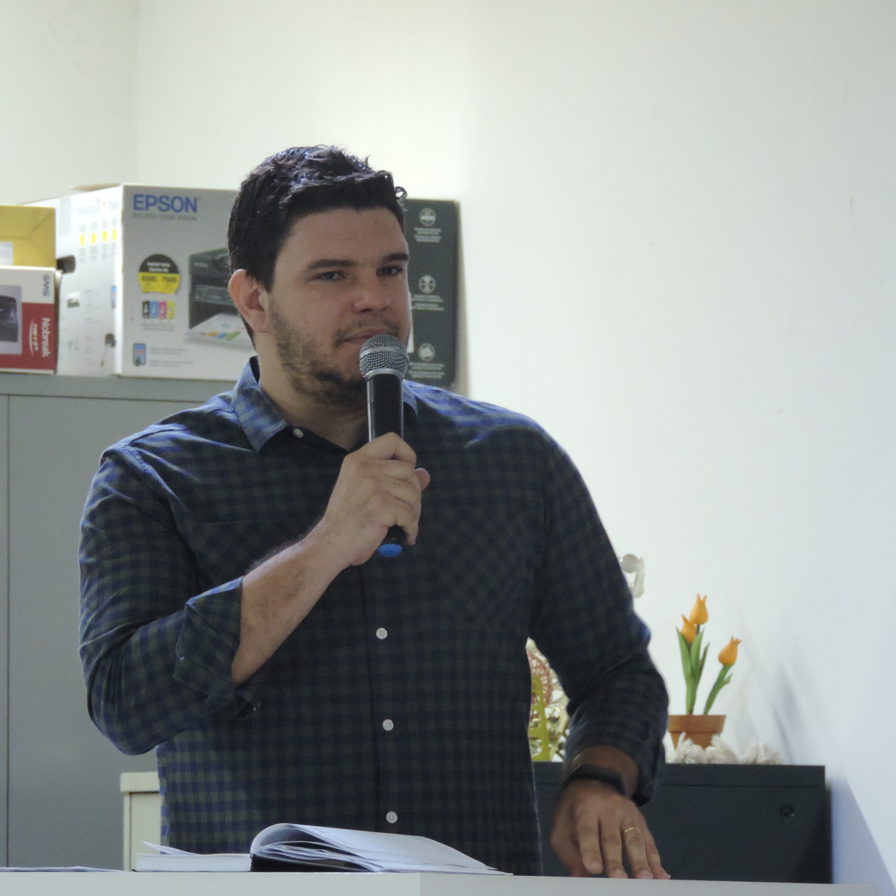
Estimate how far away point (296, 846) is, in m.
8.40
